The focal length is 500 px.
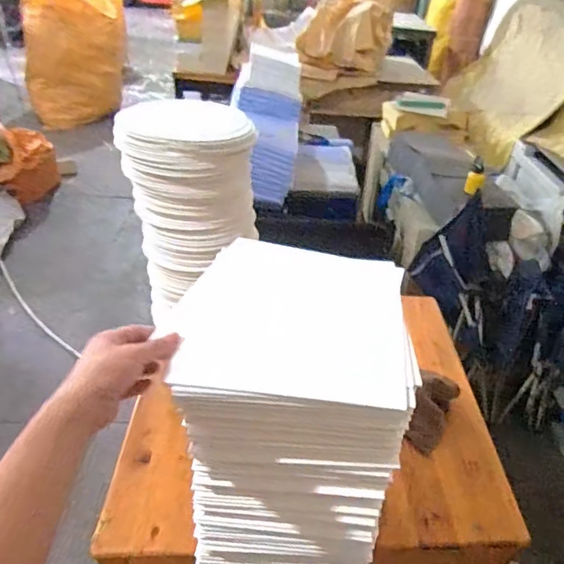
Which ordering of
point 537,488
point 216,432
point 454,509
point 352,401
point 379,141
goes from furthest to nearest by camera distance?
1. point 379,141
2. point 537,488
3. point 454,509
4. point 216,432
5. point 352,401

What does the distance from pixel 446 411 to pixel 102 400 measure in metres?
0.83

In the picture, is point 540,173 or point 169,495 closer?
point 169,495

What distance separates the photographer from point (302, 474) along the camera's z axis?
25.38 inches

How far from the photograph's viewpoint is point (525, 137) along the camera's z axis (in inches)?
90.58

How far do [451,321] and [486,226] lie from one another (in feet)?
1.18

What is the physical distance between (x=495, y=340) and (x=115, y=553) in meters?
1.48

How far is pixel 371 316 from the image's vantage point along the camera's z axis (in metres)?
0.64

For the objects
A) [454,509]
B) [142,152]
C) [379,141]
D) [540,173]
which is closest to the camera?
[454,509]

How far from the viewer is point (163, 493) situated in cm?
90.6

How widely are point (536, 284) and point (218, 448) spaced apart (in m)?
1.52

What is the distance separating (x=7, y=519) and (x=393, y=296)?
0.48m

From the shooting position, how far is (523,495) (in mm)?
1871

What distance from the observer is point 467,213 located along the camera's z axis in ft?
5.50

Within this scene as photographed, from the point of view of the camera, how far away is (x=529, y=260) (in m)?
1.80

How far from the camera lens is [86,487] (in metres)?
1.49

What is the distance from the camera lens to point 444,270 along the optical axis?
169.3cm

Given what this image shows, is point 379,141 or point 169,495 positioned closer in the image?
point 169,495

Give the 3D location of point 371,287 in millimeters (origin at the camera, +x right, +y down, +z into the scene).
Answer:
(126, 8, 688)

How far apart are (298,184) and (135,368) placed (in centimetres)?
157.8

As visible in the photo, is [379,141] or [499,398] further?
[379,141]

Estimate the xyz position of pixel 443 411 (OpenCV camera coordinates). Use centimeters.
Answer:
(36.8, 29.4, 107.6)

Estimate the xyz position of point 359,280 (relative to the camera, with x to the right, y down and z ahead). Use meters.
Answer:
(0.112, -0.002, 0.703)
